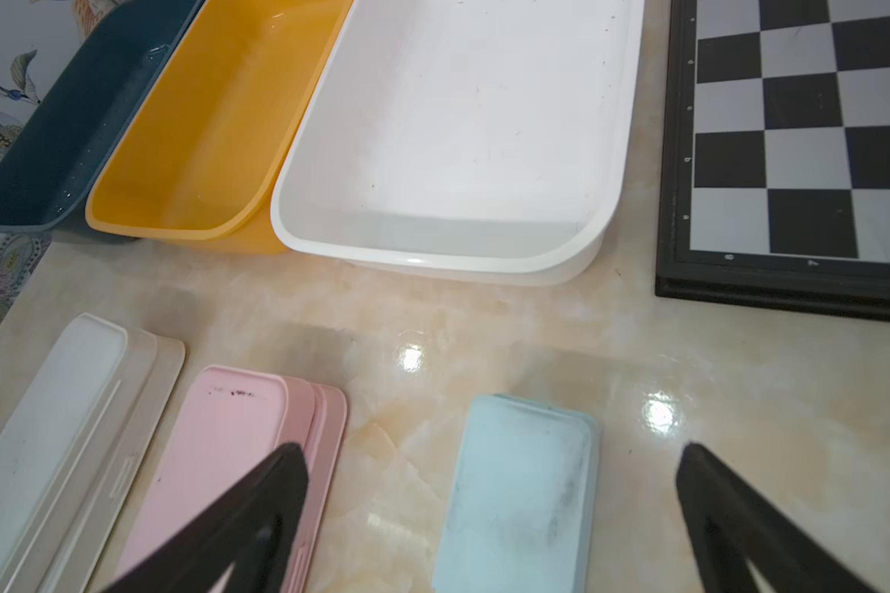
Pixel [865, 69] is 0.038m above the work surface.
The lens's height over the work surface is 0.250m.
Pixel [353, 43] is 0.062m above the work surface.
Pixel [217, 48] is 0.045m above the work surface.
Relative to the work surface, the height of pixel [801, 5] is 0.039m.
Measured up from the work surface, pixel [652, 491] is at 0.000m.
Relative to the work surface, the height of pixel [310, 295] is 0.000m.
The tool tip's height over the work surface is 0.148m.
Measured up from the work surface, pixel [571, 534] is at 0.053m.
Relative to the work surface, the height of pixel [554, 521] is 0.053m.
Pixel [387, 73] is 0.021m above the work surface.
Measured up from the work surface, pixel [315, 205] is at 0.043m.
